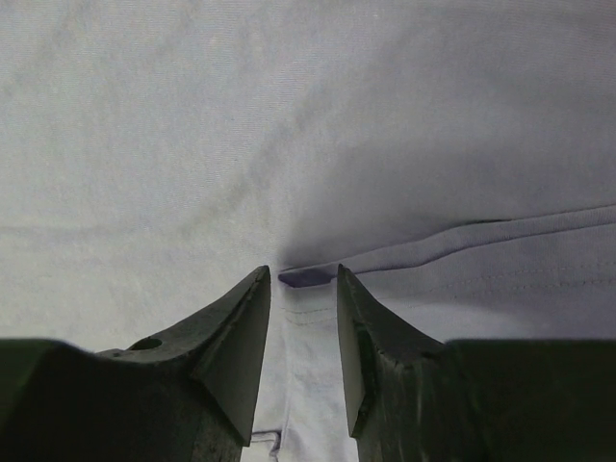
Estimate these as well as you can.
The cloth at (193, 143) sits 7 cm from the gripper's fingertips.
